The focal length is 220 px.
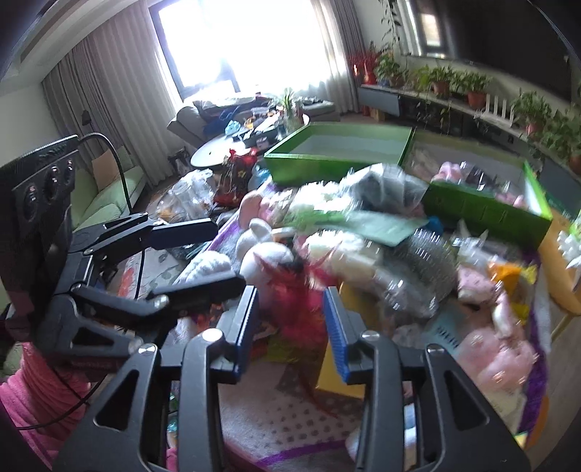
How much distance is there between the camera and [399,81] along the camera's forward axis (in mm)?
1542

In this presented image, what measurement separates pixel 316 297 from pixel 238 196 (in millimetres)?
692

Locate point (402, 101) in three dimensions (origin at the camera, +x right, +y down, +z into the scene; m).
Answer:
(0.997, -1.218, 1.558)

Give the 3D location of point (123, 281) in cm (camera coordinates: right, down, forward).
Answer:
(-113.7, 30.2, 116.4)

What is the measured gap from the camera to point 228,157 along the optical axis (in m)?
0.848

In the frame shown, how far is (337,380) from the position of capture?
141mm

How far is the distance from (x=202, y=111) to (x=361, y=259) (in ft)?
6.007

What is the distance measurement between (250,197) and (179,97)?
244.0 centimetres

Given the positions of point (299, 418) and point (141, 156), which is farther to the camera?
point (141, 156)

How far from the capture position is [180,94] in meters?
1.920

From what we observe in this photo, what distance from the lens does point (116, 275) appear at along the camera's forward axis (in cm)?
130.5

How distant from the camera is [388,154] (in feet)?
1.548

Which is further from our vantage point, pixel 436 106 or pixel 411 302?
pixel 436 106

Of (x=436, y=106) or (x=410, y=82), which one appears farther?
(x=410, y=82)

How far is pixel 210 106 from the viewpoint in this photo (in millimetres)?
1485

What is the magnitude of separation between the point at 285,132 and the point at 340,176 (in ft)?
2.757

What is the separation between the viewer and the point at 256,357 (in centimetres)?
22.4

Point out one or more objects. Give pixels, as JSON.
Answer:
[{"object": "yellow box", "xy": [333, 375]}, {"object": "pink plush", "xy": [505, 363]}]
